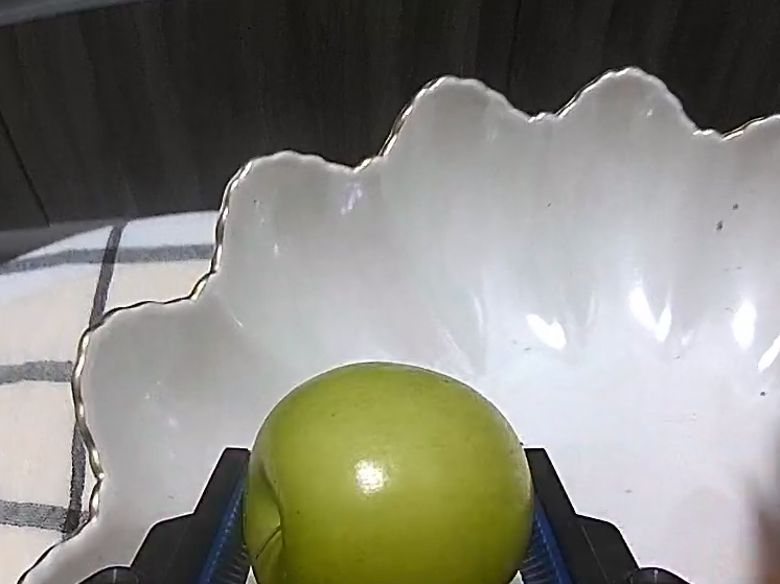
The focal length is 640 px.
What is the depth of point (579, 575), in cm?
7.7
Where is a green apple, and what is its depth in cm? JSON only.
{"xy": [387, 488], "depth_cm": 8.2}
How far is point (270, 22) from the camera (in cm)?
58.9
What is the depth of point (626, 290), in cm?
20.7
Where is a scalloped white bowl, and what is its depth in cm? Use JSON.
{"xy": [665, 295], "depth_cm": 20.7}
